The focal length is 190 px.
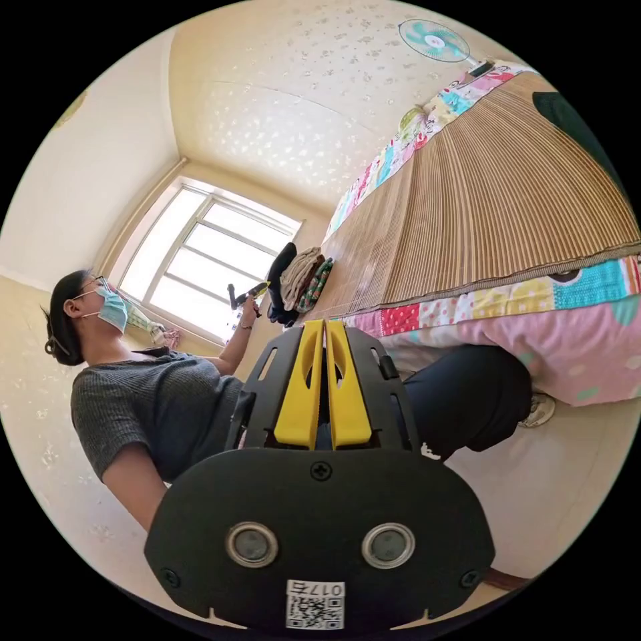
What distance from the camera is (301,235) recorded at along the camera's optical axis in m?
2.032

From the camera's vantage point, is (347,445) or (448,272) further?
(448,272)

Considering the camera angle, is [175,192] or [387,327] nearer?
[387,327]

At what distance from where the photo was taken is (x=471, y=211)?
23.8 centimetres

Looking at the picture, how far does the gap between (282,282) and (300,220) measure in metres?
1.503

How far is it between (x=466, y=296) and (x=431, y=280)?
0.085 metres

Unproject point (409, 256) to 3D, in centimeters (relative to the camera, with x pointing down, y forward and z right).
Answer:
(-16.1, 37.7, 19.7)

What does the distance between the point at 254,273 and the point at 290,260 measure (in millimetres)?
1213

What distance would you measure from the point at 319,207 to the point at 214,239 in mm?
1333

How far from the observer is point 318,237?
2079 millimetres

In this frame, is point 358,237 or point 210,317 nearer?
point 358,237

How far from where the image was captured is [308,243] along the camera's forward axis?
6.767 ft

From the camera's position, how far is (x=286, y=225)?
6.935 ft

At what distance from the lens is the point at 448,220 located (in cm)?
29.3

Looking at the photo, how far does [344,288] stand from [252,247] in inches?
71.40

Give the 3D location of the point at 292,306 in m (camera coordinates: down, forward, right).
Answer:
(-0.125, 1.065, -0.170)

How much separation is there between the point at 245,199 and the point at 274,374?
2.526 metres

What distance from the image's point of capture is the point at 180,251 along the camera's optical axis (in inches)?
68.94

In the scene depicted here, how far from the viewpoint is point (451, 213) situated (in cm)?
29.2

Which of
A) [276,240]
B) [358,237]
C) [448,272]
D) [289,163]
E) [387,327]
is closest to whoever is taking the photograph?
[448,272]

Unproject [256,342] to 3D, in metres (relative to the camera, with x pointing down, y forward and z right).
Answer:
(0.145, 1.848, -0.663)

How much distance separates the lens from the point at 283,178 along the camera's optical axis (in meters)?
1.720

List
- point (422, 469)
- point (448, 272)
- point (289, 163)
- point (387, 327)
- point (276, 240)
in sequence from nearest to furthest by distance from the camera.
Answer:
1. point (422, 469)
2. point (448, 272)
3. point (387, 327)
4. point (289, 163)
5. point (276, 240)
